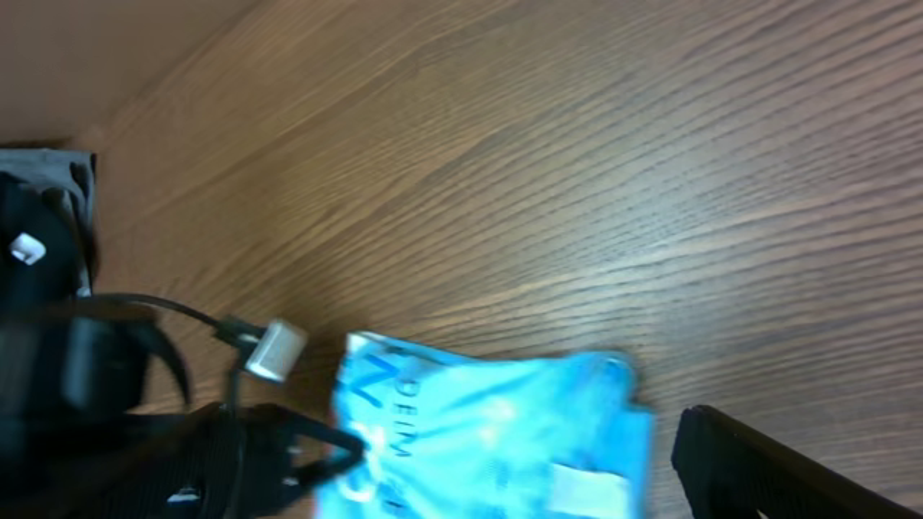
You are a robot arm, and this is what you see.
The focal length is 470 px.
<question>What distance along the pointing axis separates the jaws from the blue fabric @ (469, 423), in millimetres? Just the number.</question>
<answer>171</answer>
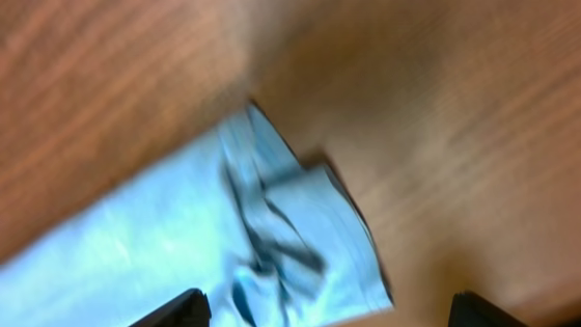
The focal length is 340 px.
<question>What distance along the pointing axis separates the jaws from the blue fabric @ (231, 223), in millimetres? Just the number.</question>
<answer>108</answer>
